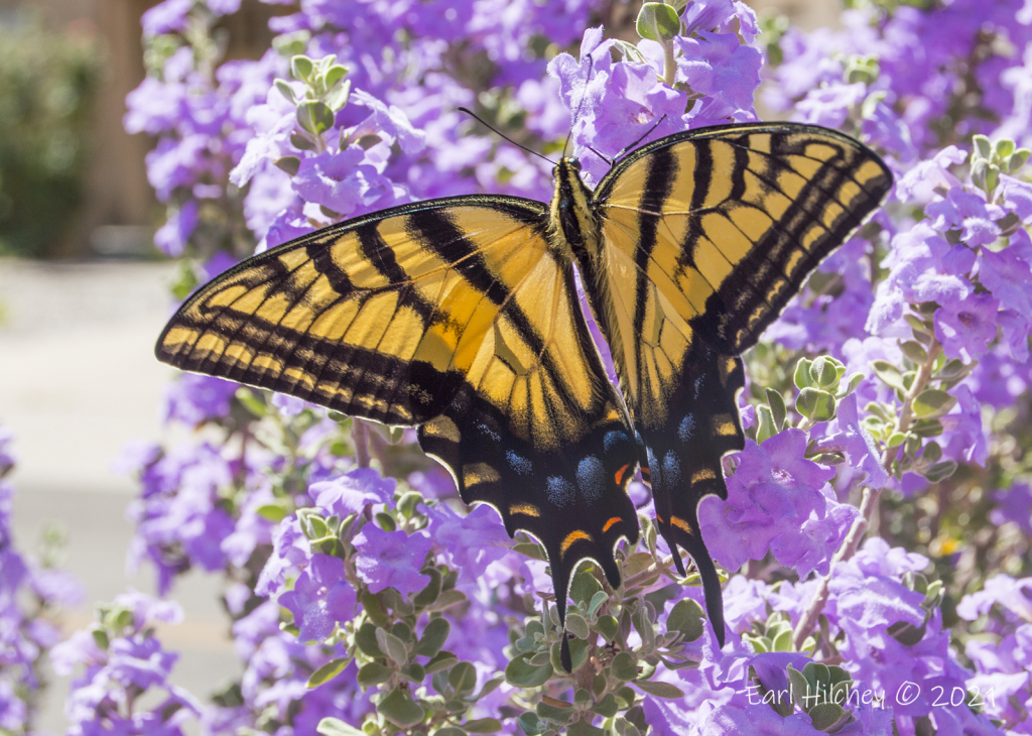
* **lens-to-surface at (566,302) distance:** 201 mm.
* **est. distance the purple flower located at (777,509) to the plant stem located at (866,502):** 33 mm.
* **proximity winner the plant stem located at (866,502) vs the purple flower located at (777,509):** The purple flower.
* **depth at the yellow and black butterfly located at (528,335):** 200 mm.
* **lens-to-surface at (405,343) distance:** 193 mm.
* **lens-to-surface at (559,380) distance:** 200 mm.
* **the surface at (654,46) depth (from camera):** 191 mm.
